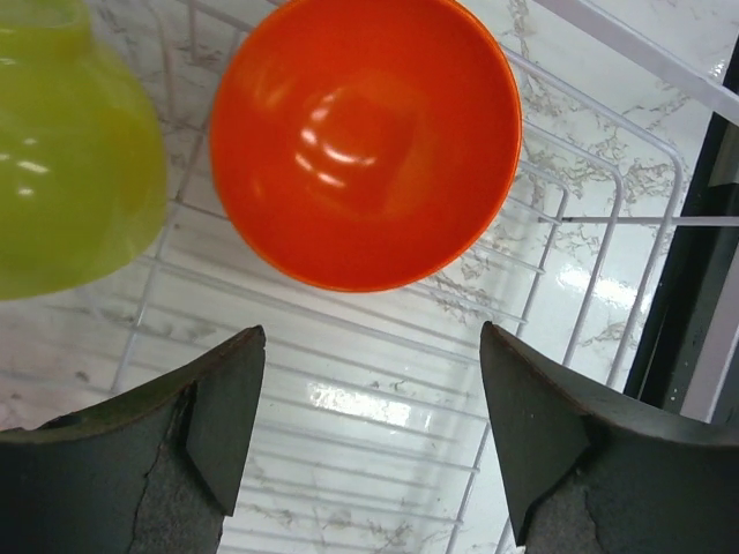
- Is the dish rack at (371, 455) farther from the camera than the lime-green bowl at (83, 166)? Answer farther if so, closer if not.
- farther
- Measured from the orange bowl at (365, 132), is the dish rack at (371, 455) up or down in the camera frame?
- down
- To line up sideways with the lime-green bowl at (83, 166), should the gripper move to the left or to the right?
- left
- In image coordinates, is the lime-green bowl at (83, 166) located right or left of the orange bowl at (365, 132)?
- left
